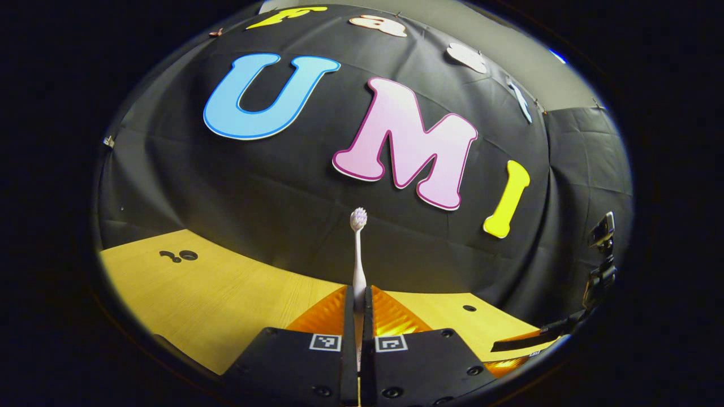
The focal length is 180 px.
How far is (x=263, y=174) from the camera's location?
0.352 meters

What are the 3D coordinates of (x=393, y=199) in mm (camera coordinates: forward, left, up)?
(415, -75, 25)

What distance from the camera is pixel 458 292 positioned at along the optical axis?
1.830 ft

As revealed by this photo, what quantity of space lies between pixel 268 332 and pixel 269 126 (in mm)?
404

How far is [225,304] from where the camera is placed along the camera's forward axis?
207 millimetres

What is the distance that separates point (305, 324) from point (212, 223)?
47.1 cm

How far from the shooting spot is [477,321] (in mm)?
346

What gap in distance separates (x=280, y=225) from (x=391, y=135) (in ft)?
1.138

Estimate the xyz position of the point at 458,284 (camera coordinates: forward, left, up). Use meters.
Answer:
(0.539, -0.353, -0.315)

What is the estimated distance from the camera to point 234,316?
192 millimetres

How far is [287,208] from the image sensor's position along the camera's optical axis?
38.5 centimetres

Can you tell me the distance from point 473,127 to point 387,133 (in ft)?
0.939

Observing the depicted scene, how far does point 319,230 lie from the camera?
0.411 metres

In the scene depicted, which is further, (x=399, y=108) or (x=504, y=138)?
(x=504, y=138)

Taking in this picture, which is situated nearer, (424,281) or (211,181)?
(211,181)

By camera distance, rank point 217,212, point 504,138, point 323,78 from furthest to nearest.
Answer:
1. point 504,138
2. point 217,212
3. point 323,78

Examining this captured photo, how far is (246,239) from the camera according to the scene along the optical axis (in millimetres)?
397

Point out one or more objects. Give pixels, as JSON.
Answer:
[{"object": "toothbrush", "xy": [358, 248]}]
